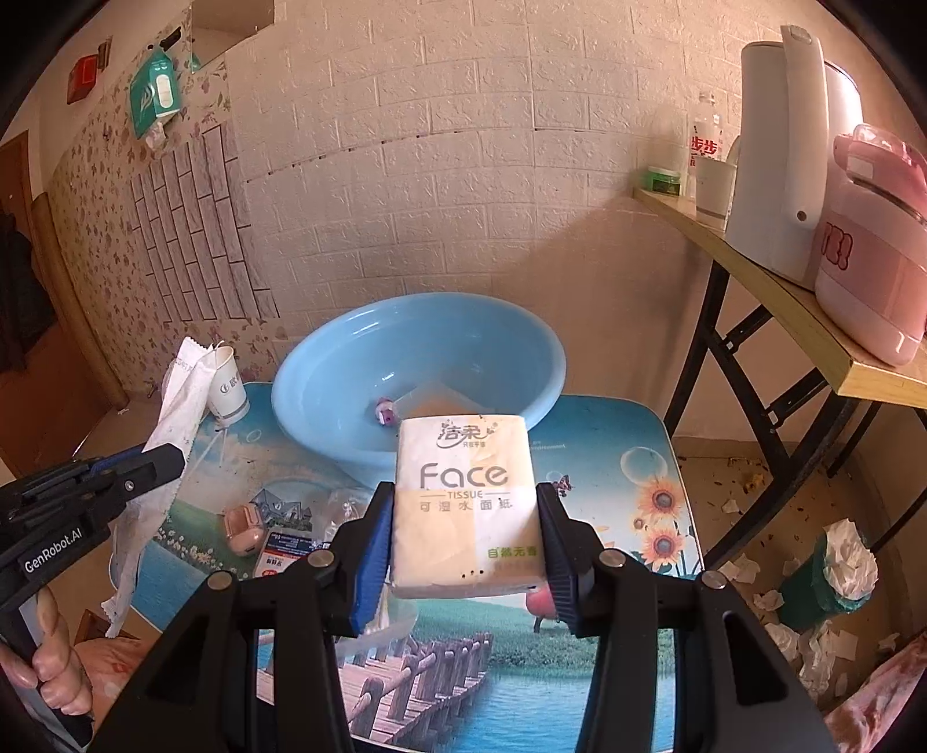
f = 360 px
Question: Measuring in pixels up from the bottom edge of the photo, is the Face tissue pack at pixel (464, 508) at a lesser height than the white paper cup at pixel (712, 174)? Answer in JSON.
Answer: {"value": "yes"}

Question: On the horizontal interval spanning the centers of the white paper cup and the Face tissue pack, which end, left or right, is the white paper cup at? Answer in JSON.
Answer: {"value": "right"}

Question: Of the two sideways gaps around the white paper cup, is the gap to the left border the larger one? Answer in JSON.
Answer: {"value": "yes"}

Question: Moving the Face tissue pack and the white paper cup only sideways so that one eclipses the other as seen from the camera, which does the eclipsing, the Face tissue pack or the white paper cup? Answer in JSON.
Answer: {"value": "the Face tissue pack"}

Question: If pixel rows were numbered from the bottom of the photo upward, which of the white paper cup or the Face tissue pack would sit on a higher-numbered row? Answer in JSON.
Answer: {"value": "the white paper cup"}

